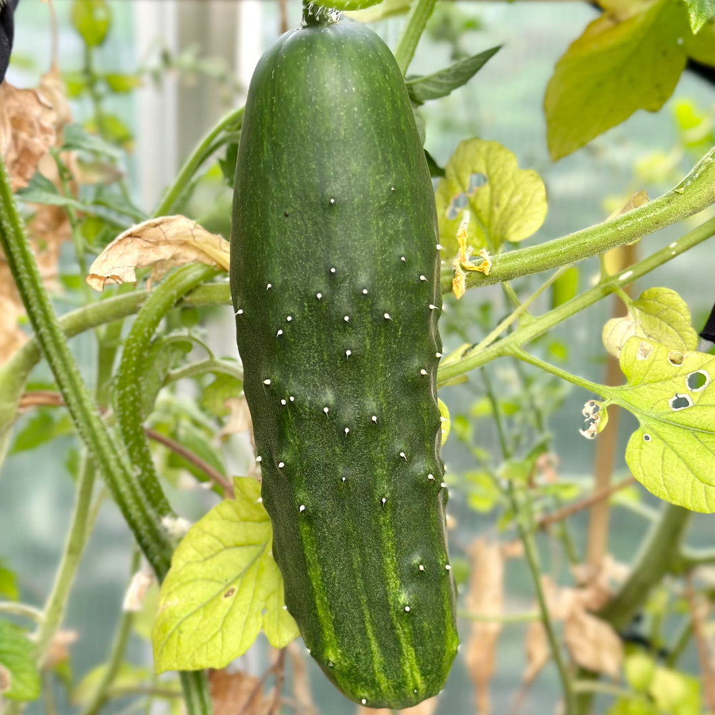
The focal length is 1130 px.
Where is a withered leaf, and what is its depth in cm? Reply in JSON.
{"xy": [156, 250], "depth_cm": 33.0}
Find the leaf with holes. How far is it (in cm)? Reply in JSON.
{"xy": [222, 588], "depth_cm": 35.1}
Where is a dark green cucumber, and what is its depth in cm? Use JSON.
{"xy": [346, 356], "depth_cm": 30.2}
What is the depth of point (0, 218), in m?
0.345
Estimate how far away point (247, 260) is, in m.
0.303
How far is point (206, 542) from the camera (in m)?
0.351
